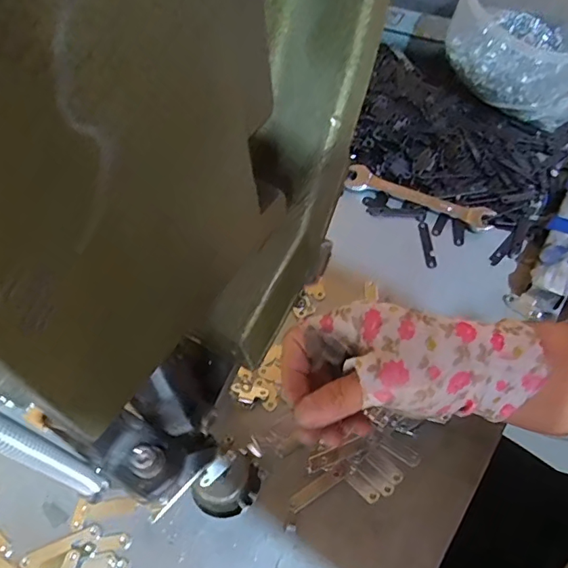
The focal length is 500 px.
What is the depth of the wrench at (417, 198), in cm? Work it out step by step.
Edge pixels: (347, 174), (489, 222)
Actual span across the view ≈ 14.2 cm
Apparent span = √((489 - 347)² + (222 - 174)²) = 150 px
Depth = focal length × actual span / apparent span = 500 × 14.2 / 150 = 47.3 cm
